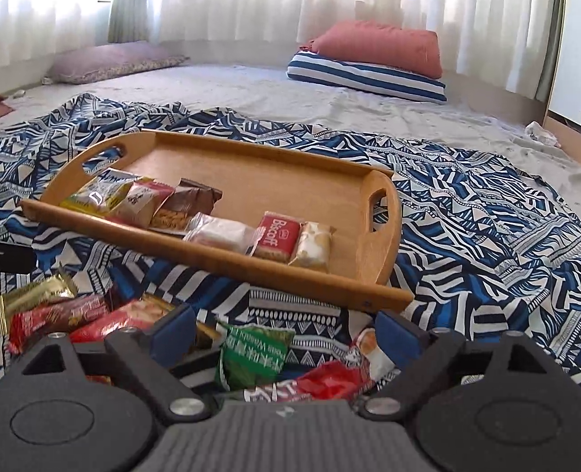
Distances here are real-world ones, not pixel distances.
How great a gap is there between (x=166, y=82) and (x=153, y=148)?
29.54 inches

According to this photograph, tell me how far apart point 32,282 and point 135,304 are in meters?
0.108

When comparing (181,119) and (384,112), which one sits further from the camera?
(384,112)

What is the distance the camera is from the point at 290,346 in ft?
0.663

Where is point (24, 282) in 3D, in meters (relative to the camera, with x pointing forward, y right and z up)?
(0.205, -0.212, -0.039)

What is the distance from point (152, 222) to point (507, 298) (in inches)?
12.54

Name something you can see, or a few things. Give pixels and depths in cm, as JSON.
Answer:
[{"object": "green packet", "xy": [252, 355], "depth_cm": 17.3}, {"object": "small nougat bar", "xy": [313, 245], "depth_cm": 26.5}, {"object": "red Biscoff biscuit", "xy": [277, 235], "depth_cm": 27.9}, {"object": "red wrapper", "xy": [327, 380], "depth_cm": 16.9}]

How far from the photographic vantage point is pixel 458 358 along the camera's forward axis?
0.249 ft

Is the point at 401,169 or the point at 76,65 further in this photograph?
the point at 76,65

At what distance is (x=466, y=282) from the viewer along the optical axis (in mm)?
272

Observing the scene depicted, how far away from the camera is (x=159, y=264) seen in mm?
235

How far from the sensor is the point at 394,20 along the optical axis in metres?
1.322

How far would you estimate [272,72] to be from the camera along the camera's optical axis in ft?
4.446

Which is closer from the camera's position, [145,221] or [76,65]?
[145,221]

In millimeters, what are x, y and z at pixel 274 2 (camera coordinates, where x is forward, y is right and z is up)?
(1370, -73, 1152)

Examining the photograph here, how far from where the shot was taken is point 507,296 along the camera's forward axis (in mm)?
253

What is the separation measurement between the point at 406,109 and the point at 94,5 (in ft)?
5.274

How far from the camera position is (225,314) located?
21.8cm
